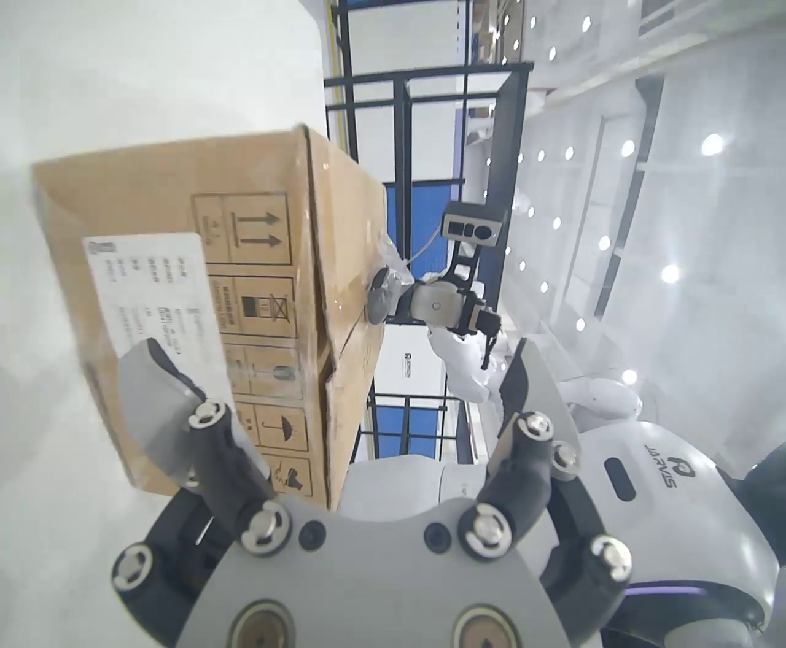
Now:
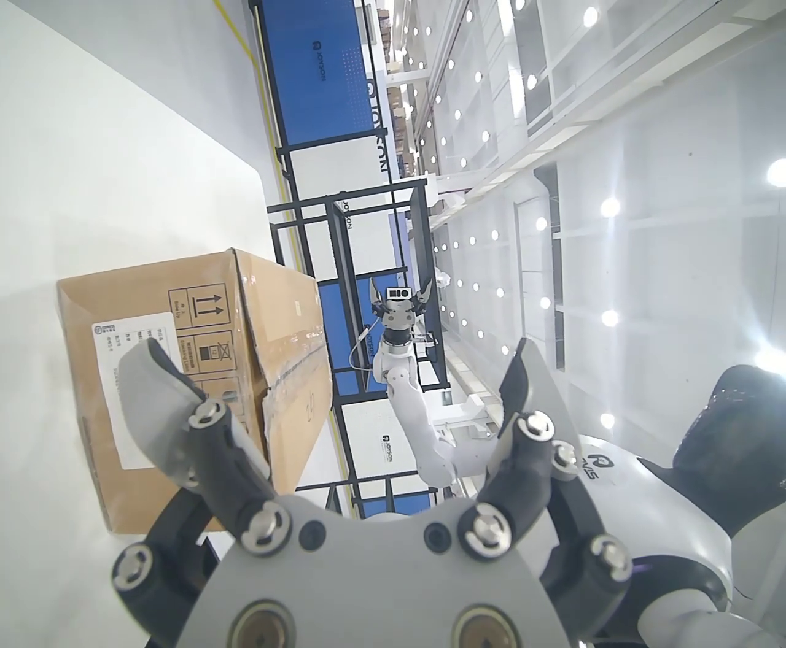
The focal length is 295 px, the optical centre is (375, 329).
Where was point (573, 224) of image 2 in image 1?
[664, 157]
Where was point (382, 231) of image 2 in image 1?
[446, 128]
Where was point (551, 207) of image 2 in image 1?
[644, 130]
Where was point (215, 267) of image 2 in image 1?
[270, 161]
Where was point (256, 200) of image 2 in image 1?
[310, 66]
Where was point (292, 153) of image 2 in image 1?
[350, 14]
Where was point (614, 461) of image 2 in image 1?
[696, 469]
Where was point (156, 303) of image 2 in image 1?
[175, 216]
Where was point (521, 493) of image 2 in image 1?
on the gripper
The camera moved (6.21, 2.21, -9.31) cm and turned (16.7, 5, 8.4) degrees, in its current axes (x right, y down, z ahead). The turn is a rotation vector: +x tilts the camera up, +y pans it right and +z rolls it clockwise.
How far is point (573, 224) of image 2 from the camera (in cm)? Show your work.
Match in image 1: (664, 157)
Lens distortion: too large to triangulate
Depth ≈ 479.4 cm
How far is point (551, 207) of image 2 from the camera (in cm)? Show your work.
Match in image 1: (644, 130)
Lens distortion: too large to triangulate
Depth ≈ 510.0 cm
